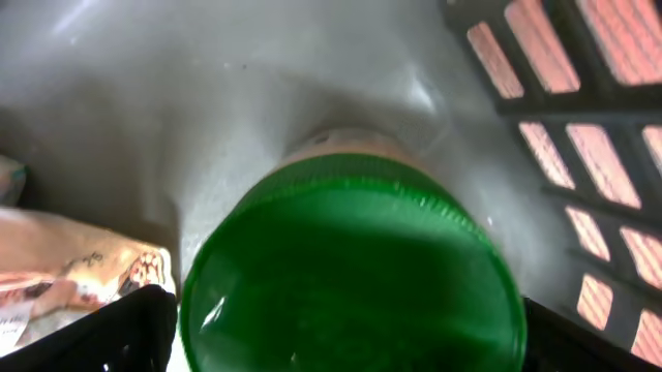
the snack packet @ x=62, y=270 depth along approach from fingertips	20 millimetres
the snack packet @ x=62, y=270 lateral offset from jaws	93 millimetres to the left
